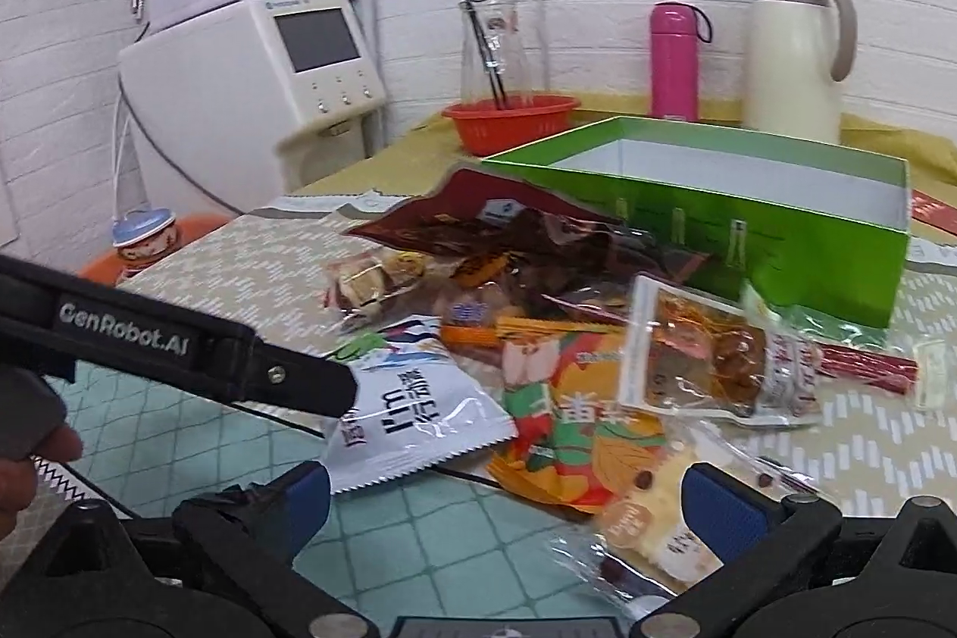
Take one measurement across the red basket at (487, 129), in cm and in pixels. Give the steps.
True span ≈ 14.6 cm
Edge pixels: (458, 131), (570, 117)
Span in pixels = sqrt((570 - 458)^2 + (131 - 117)^2) = 113 px
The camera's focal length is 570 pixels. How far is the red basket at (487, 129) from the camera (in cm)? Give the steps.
Depth = focal length * true span / span in pixels = 570 * 14.6 / 113 = 73.6 cm
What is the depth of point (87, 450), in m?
0.237
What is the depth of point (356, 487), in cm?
20.2
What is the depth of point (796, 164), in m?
0.414
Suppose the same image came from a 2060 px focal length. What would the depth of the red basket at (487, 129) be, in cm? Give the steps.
Depth = focal length * true span / span in pixels = 2060 * 14.6 / 113 = 266.2 cm
